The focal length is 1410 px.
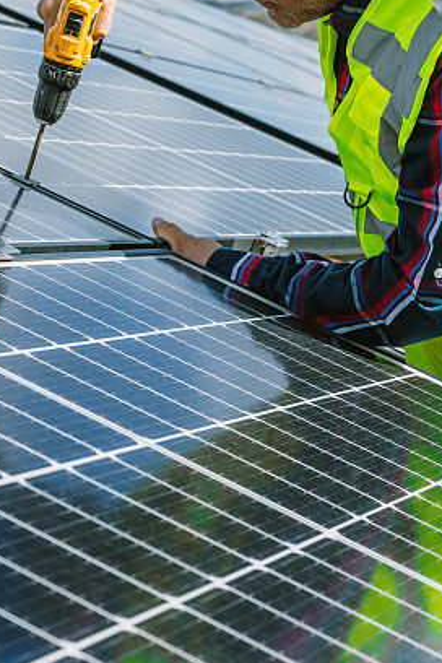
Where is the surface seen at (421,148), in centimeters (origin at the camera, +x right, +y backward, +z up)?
(55, -386, 50)

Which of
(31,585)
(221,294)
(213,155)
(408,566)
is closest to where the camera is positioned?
(31,585)

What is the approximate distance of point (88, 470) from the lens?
9.91 ft

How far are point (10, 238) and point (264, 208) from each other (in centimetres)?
187

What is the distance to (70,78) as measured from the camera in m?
4.89

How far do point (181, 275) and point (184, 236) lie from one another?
0.76 ft

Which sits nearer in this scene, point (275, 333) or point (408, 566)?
point (408, 566)

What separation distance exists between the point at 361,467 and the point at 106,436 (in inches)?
27.7

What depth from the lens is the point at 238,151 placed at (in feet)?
22.7

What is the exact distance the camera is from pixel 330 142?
8.36m

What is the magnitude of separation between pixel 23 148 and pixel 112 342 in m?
1.93

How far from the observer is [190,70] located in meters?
9.14

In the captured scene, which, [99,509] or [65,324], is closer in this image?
[99,509]

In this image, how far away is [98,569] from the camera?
2629 mm

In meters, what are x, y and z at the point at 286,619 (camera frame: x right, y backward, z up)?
(0.13, -2.71, -0.55)

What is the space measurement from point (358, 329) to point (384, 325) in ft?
0.39

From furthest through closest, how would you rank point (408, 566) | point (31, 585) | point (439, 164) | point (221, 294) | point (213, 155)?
point (213, 155), point (221, 294), point (439, 164), point (408, 566), point (31, 585)

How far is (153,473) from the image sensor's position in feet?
10.2

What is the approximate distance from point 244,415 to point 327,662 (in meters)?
1.08

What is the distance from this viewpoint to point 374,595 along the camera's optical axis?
292 cm

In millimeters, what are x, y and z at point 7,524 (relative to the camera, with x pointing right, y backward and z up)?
(-399, -2680, -359)

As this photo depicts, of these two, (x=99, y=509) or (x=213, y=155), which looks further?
(x=213, y=155)

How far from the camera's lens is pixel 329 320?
4.41m
